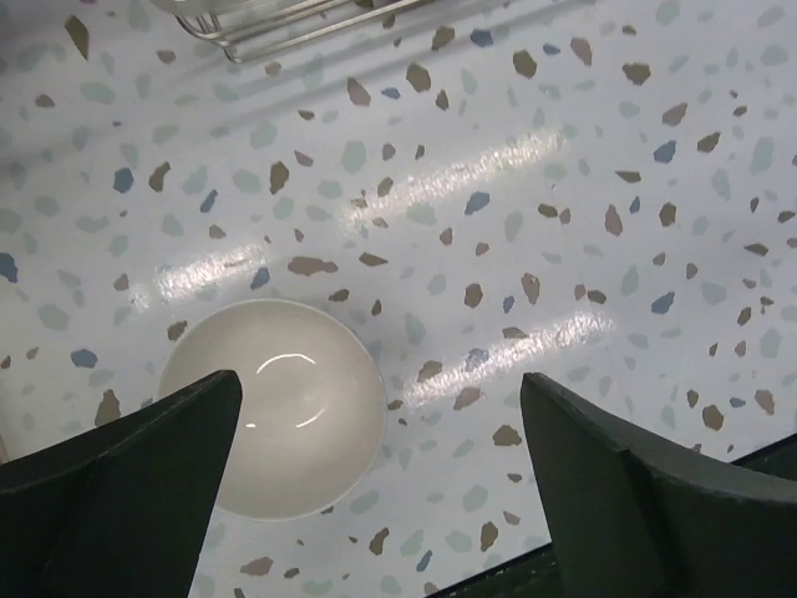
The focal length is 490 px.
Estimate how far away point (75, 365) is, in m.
0.302
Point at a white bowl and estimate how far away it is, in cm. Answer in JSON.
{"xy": [314, 410], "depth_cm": 31.1}
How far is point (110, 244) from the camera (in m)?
0.301
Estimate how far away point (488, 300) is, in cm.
32.2
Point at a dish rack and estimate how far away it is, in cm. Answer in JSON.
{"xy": [253, 30], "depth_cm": 30.4}
